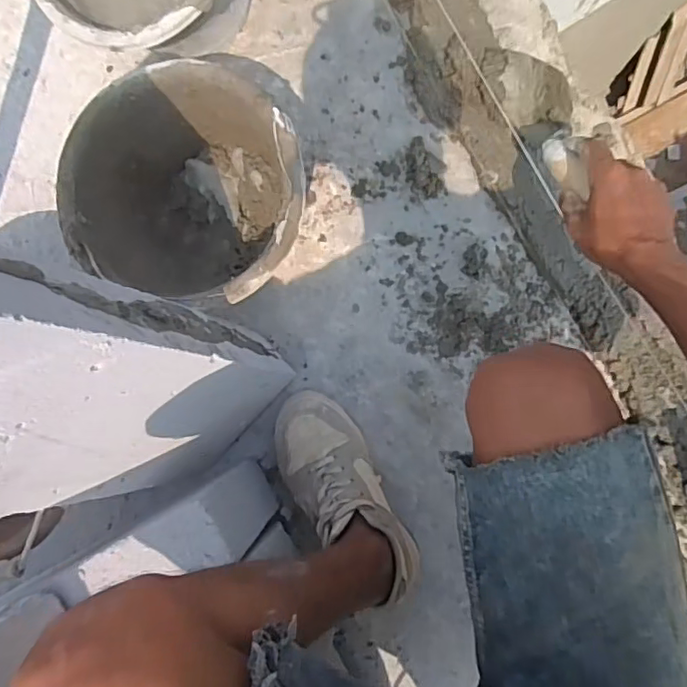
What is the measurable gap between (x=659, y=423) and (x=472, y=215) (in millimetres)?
334

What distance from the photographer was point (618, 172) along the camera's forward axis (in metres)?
0.481

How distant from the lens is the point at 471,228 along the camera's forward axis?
2.360 feet

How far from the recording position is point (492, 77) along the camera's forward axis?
2.135 ft

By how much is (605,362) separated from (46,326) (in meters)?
0.611

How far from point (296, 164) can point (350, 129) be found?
197mm

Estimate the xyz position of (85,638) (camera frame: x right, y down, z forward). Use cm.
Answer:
(-12.9, 14.8, 29.3)

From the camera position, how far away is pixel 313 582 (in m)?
0.510

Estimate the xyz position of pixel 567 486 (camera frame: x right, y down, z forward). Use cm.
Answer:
(15.4, 9.8, 39.9)

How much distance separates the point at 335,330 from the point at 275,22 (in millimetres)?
413

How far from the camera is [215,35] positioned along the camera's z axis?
0.708 meters

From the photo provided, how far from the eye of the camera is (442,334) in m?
0.724

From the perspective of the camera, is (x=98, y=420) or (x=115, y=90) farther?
(x=115, y=90)

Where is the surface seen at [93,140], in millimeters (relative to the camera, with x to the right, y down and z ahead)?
(-260, -212, 601)

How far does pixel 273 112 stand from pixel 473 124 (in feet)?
0.878

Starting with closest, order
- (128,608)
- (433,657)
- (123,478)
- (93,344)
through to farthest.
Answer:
(128,608) < (93,344) < (123,478) < (433,657)

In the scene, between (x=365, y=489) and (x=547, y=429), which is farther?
(x=365, y=489)

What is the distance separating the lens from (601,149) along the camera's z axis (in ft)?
1.645

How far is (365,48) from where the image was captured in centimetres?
73.8

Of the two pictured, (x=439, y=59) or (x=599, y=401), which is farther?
(x=439, y=59)

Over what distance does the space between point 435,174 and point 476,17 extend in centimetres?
19.5

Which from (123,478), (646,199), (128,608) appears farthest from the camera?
(123,478)

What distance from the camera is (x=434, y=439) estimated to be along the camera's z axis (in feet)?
2.362
